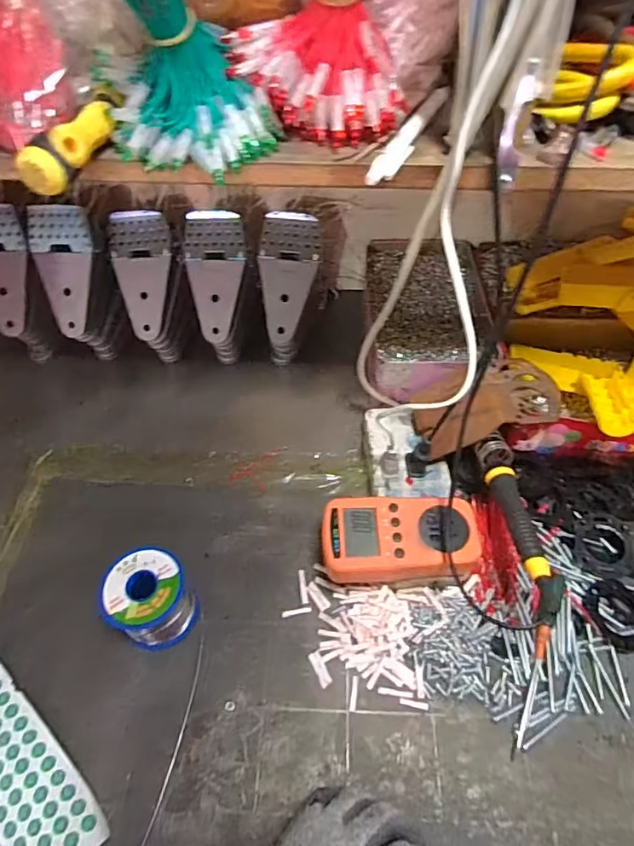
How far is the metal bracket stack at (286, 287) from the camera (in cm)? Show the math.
Edges: (293, 211), (281, 365)
Physical size ≈ 17.9 cm
Size in pixels = √((293 - 281)² + (365 - 211)²) = 154 px
Focal length ≈ 500 px
Distance = focal length · physical size / size in pixels = 500 · 17.9 / 154 = 58.1 cm
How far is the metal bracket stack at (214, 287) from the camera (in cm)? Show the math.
Edges: (221, 210), (221, 363)
Physical size ≈ 17.7 cm
Size in pixels = 363 - 210 = 153 px
Distance = focal length · physical size / size in pixels = 500 · 17.7 / 153 = 57.8 cm
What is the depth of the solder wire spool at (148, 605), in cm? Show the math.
Edges: (150, 546), (149, 650)
Physical size ≈ 8.7 cm
Size in pixels = √((150 - 149)² + (650 - 546)²) = 104 px
Distance = focal length · physical size / size in pixels = 500 · 8.7 / 104 = 41.8 cm
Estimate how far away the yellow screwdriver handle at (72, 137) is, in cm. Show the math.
Edges: (22, 182), (118, 103)
Physical size ≈ 7.5 cm
Size in pixels = √((118 - 22)² + (182 - 103)²) = 124 px
Distance = focal length · physical size / size in pixels = 500 · 7.5 / 124 = 30.2 cm
